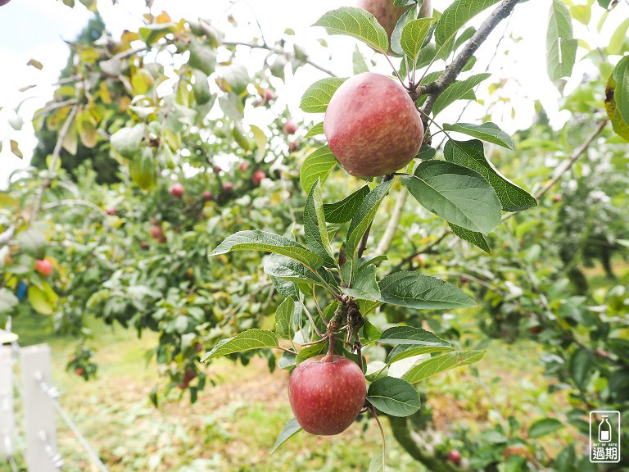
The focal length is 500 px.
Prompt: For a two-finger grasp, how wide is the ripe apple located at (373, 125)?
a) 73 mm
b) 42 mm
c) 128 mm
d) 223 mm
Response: a

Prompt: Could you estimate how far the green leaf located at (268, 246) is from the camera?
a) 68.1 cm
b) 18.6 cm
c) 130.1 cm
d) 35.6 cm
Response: d

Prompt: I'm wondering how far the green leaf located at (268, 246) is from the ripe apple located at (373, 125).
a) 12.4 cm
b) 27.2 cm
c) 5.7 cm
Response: a

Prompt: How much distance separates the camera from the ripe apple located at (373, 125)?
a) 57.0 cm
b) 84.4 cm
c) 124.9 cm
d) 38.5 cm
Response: d

